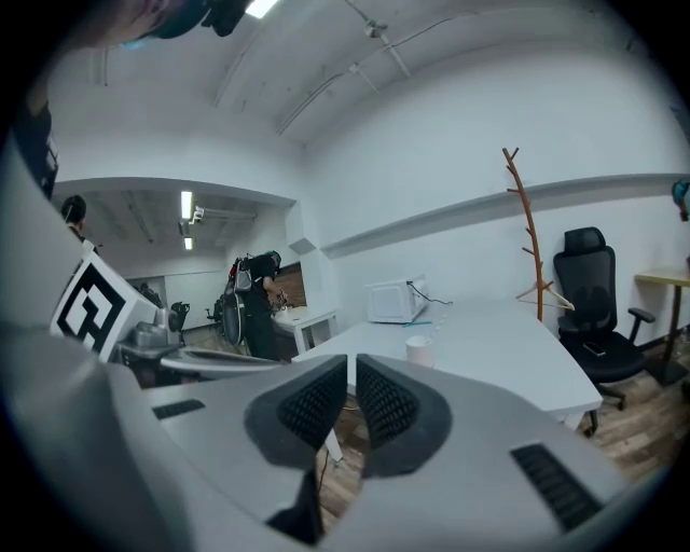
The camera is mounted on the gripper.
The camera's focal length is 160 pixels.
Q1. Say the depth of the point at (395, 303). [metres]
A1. 0.90 m.

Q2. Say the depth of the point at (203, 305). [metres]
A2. 4.47 m.

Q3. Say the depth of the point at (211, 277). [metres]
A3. 4.77 m.

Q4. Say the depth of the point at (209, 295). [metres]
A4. 4.66 m.

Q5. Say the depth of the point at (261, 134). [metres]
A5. 1.57 m.

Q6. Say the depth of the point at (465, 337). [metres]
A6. 0.56 m.

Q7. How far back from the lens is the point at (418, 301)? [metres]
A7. 0.96 m.

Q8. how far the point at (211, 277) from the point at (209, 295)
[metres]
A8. 0.65 m.

